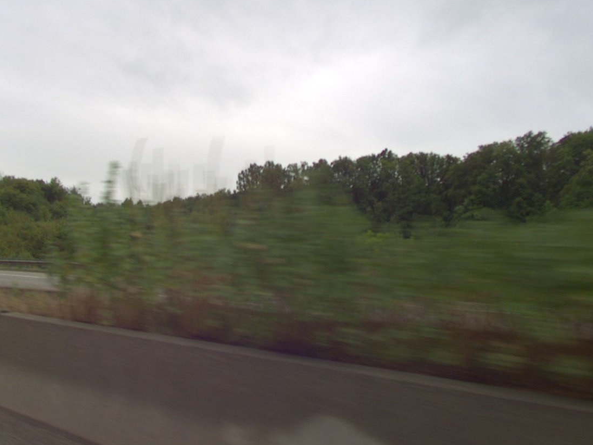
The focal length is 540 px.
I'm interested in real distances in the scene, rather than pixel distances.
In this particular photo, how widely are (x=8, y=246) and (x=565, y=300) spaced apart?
75.7m

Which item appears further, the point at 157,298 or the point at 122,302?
the point at 157,298

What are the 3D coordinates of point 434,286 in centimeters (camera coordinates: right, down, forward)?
(66, 31, 283)

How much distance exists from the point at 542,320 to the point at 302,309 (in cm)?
1246

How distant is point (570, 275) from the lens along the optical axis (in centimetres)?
239

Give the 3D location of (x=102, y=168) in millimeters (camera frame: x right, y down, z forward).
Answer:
(-1524, -419, 4090)

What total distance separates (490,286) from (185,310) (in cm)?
1148

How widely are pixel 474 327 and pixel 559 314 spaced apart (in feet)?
1.52

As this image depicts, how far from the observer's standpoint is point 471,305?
250cm

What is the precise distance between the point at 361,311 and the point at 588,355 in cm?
95

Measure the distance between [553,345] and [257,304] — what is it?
1373cm

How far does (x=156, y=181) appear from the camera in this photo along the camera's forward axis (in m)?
4.09

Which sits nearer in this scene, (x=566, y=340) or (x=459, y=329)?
(x=566, y=340)

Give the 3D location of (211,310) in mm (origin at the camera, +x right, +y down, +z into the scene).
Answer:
(-2194, 2178, 13660)

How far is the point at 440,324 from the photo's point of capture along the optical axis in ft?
8.45

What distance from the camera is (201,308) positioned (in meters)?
13.9

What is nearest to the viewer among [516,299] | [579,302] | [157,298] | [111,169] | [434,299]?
[579,302]

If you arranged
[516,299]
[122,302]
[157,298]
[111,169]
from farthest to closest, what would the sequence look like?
[157,298], [122,302], [111,169], [516,299]

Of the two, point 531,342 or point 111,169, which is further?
point 111,169

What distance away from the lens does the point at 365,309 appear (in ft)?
9.25

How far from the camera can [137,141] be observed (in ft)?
13.4

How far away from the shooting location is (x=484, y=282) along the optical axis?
8.76ft

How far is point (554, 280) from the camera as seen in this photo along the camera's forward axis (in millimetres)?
2451
